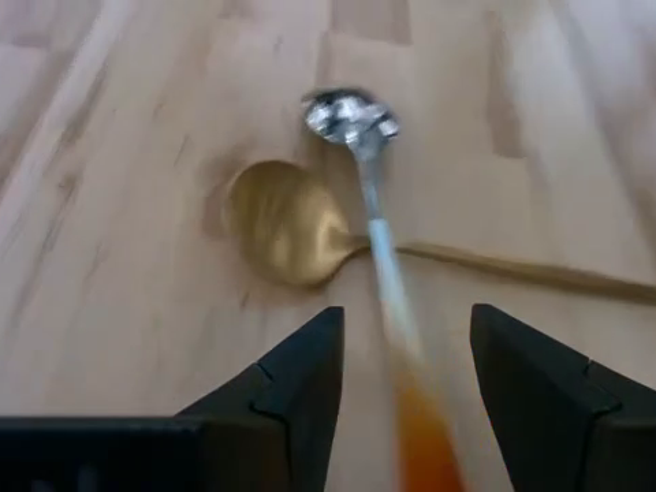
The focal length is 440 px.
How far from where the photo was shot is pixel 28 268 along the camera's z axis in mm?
126

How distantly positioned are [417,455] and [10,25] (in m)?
0.20

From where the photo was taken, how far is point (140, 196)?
142 millimetres

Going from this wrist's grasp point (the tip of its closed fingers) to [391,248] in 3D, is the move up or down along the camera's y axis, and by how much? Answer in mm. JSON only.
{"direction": "up", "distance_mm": 19}

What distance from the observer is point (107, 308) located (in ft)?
0.40

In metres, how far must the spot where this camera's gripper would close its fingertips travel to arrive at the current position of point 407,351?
0.02

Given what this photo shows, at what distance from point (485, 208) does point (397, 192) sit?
0.03 m

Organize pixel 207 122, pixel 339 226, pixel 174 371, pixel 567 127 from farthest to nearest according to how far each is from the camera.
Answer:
1. pixel 567 127
2. pixel 207 122
3. pixel 339 226
4. pixel 174 371

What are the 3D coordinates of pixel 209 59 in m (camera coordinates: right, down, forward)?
(-0.045, -0.072, 0.178)

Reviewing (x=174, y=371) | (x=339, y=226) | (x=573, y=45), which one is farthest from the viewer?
(x=573, y=45)

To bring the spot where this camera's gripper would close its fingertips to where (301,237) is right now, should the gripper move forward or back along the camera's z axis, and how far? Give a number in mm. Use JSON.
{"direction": "forward", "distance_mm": 28}

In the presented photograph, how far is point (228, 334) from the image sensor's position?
0.12 meters

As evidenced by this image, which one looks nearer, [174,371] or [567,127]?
[174,371]

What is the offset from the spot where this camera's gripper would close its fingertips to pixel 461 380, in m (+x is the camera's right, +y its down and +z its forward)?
(0.017, 0.018, 0.015)

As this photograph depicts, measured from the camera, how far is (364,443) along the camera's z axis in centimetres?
11.1

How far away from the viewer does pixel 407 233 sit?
147 mm

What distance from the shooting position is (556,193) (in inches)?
6.50

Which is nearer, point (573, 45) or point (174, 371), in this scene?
point (174, 371)

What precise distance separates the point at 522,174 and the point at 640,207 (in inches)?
2.05

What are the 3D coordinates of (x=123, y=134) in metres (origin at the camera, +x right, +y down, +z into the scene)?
(-0.067, -0.037, 0.153)

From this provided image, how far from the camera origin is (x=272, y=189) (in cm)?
13.7

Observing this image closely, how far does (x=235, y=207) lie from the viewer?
5.24 inches

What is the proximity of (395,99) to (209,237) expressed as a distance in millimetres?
96

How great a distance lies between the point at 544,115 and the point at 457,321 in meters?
0.12

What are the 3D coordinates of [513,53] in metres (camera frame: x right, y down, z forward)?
(0.091, -0.095, 0.210)

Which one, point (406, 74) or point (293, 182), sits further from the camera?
point (406, 74)

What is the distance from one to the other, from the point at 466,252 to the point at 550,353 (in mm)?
73
